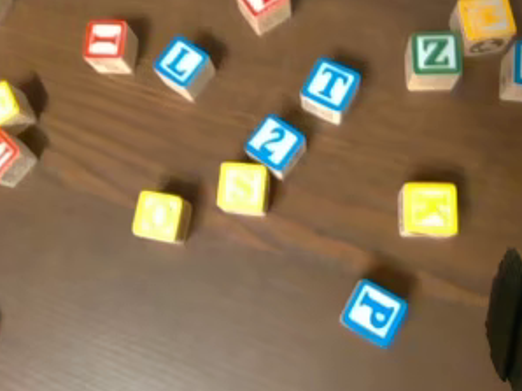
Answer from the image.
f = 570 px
Suppose the green-lettered cube at [433, 56] is rotated so it points at the yellow block at [242, 183]. Does it then point right or left in the camera's view? -> left
From this camera angle, which side of the green-lettered cube at [433, 56] should you search to find the yellow block at [242, 183]: left or right? -> left
